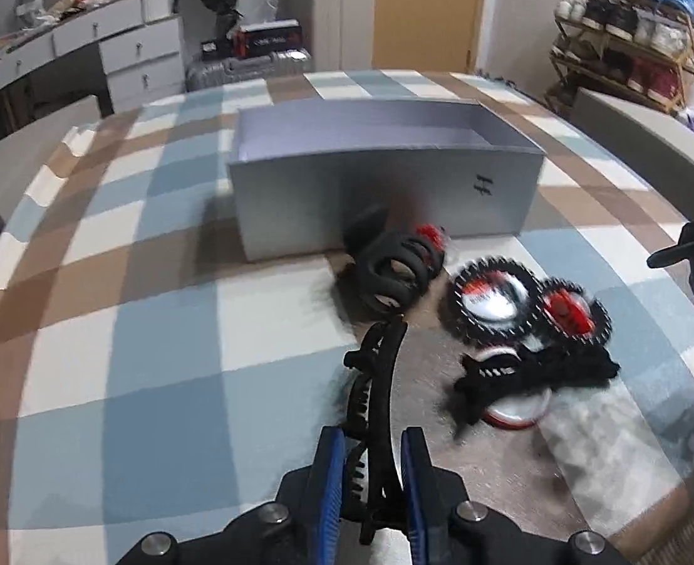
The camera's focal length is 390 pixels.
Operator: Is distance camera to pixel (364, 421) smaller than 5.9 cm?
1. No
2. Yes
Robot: 1.
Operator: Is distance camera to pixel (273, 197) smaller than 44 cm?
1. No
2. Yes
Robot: 2.
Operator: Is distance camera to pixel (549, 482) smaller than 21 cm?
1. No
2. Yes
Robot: 2.
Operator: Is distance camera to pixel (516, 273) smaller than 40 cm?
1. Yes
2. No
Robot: 1.
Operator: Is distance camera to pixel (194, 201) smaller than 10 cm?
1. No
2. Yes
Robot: 1.
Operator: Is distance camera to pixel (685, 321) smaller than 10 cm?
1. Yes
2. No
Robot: 2.
